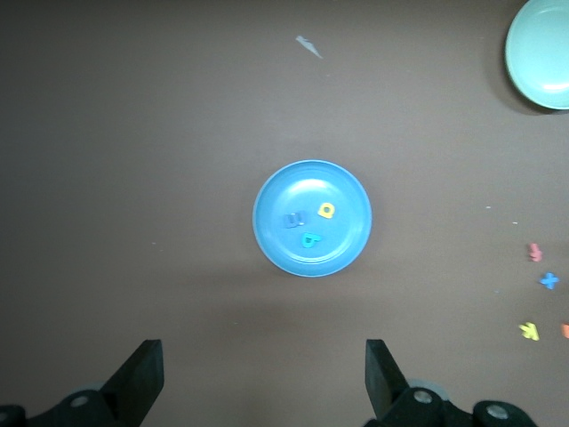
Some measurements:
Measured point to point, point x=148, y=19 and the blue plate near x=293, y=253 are 0.46 m apart.
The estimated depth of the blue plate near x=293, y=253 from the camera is 0.60 m.
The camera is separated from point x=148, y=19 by 0.57 m.
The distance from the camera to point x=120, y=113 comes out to 0.58 m.
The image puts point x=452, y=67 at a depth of 0.58 m.
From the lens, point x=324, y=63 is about 0.58 m away.
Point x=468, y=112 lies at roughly 0.59 m from the camera.
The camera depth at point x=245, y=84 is 0.58 m.
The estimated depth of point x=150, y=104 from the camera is 0.58 m.
